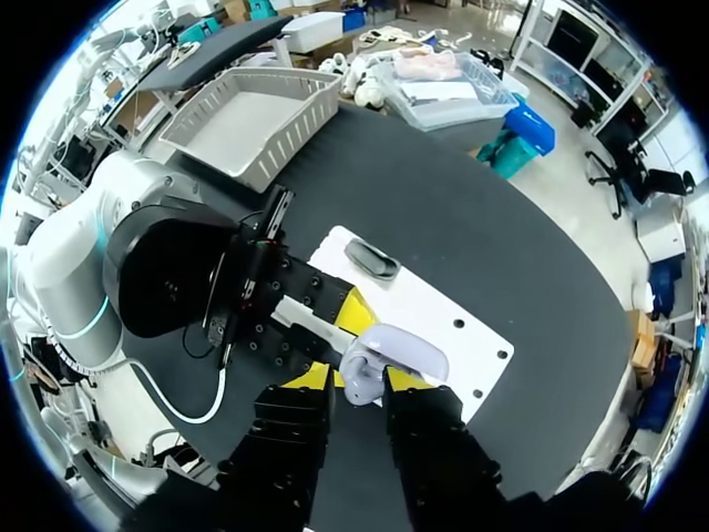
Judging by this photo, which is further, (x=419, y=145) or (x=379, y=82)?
(x=379, y=82)

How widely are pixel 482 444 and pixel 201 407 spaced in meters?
0.445

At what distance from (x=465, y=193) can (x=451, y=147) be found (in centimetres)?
9.2

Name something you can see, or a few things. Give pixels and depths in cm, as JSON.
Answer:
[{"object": "case", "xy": [400, 353], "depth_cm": 10.4}]

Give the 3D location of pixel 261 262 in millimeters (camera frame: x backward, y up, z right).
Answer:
(-124, 9, -55)

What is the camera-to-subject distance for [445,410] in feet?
0.244

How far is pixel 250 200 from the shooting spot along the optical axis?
328 mm

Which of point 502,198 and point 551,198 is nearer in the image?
point 502,198

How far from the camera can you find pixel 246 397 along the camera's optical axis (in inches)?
10.92

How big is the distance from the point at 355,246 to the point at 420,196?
13.0cm

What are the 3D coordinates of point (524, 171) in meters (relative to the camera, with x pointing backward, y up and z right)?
(-1.136, 0.705, 1.086)

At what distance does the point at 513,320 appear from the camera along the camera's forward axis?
0.896 ft

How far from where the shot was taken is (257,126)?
0.360 meters

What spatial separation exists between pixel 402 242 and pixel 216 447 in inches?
17.75

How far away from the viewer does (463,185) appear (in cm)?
31.1

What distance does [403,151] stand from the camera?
0.327 m

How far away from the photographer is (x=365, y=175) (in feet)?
1.057

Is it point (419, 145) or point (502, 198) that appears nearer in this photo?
point (502, 198)
